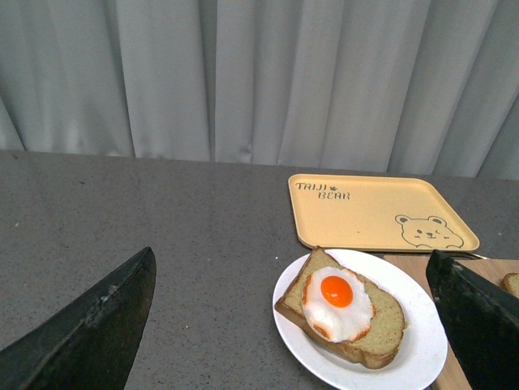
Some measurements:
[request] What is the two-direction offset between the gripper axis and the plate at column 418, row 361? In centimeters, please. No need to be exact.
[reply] right 16 centimeters, down 25 centimeters
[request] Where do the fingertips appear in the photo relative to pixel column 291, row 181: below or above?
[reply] below
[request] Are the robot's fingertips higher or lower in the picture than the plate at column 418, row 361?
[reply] higher
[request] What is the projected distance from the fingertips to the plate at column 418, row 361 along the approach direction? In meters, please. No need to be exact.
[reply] 0.13 meters
